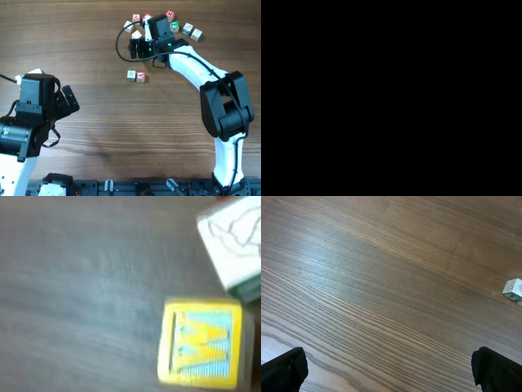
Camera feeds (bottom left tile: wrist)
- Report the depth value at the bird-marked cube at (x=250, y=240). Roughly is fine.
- 5 in
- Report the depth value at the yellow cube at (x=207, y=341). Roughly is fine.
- 5 in
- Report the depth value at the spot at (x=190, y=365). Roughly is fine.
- 5 in
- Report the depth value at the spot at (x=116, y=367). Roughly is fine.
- 7 in
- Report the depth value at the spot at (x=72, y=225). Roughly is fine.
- 8 in
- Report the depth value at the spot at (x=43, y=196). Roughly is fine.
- 9 in
